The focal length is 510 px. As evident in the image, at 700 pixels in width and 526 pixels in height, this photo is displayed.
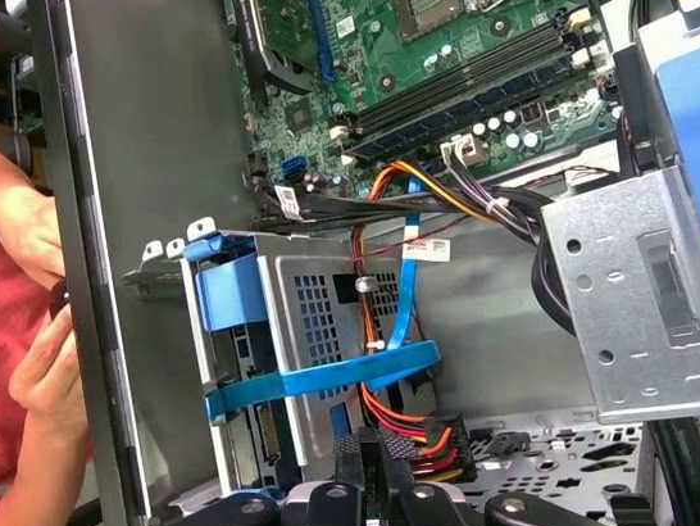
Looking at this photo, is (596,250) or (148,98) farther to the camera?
(148,98)

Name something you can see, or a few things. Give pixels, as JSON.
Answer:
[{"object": "cables", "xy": [409, 296]}]

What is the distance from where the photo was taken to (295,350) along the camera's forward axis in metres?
0.219

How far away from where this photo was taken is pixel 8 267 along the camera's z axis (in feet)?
2.245

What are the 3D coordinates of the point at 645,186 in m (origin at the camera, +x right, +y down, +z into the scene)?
(0.075, -0.019, 0.129)

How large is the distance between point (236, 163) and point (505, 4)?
0.671 ft

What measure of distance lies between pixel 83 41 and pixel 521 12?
0.787 ft

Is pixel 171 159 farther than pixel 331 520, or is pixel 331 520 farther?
pixel 171 159

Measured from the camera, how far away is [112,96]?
0.902ft

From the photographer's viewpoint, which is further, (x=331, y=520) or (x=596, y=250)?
(x=596, y=250)

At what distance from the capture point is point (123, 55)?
294 millimetres

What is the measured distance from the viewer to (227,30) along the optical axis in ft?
1.326

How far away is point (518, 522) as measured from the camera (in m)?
0.101

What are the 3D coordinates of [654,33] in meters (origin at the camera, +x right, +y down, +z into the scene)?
(0.078, -0.059, 0.130)

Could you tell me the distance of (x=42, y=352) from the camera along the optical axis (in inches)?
17.79

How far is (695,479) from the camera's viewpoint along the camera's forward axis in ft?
0.456

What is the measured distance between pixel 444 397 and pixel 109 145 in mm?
249

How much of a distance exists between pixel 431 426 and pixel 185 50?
298mm
